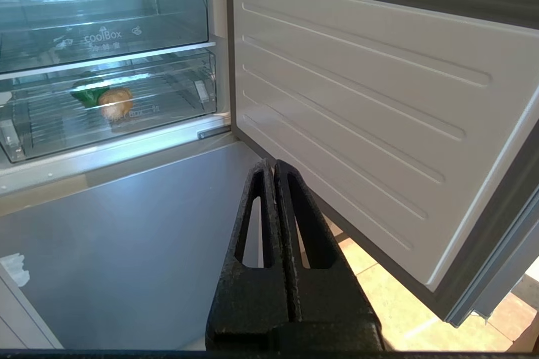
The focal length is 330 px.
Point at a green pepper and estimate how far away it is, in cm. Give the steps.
Pixel: (88, 95)
Edge pixels: (80, 101), (98, 79)
Apparent span = √((98 − 80)² + (101 − 79)²) = 28 px
True span ≈ 5.9 cm
Distance = focal length × true span / apparent span = 330 × 5.9 / 28 = 69.5 cm
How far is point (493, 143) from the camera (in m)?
0.296
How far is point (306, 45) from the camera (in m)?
0.465
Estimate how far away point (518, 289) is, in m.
0.429
